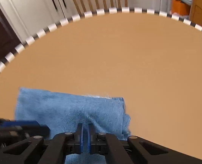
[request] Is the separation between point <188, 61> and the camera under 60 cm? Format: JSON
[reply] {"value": true}
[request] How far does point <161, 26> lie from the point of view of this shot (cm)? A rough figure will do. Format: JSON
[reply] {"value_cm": 39}
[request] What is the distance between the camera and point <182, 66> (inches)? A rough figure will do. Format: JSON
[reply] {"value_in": 11}
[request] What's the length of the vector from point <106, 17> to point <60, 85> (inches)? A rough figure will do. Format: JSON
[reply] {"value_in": 12}
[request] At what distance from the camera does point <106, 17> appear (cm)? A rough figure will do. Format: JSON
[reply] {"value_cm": 45}
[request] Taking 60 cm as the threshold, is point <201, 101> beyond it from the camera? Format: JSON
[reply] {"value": false}
